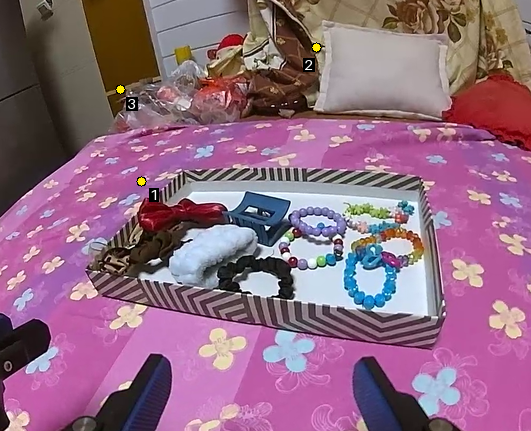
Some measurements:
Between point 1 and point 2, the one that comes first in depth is point 1.
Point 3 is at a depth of 138.4cm.
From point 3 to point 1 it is 107.3cm.
